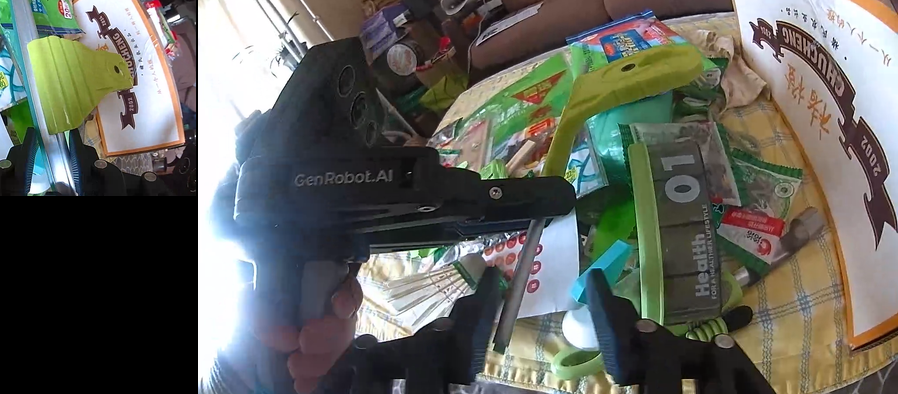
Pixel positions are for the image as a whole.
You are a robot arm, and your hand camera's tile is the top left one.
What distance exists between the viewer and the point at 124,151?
0.292m

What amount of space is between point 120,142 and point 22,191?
0.806ft

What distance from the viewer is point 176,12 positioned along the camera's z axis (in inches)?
118.18

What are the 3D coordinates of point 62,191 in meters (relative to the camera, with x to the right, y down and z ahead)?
(-0.023, 0.070, 0.108)

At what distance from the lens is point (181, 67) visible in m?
1.722

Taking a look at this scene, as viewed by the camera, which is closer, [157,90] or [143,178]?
[143,178]

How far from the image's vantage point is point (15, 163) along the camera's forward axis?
7.5 centimetres

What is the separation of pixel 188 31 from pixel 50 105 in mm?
2334

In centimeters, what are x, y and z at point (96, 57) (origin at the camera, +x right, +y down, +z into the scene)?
(0.0, -3.3, 13.3)

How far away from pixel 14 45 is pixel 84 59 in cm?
7.8

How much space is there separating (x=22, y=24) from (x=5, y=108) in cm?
7.7

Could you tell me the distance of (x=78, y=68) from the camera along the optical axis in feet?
0.396

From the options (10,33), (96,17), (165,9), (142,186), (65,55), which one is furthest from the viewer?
(165,9)

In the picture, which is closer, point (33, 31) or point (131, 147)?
point (33, 31)

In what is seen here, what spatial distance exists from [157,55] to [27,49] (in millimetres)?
205

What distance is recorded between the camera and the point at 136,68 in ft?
0.893

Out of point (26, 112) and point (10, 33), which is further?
point (26, 112)

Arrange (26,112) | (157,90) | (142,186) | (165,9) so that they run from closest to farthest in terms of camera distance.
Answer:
(142,186)
(26,112)
(157,90)
(165,9)

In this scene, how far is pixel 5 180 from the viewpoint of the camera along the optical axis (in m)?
0.063

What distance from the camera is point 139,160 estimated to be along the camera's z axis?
495mm

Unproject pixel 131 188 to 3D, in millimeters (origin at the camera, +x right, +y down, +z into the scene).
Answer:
(20, 45, 74)

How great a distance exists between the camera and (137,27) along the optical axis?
10.37 inches

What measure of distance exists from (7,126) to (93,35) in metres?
0.237
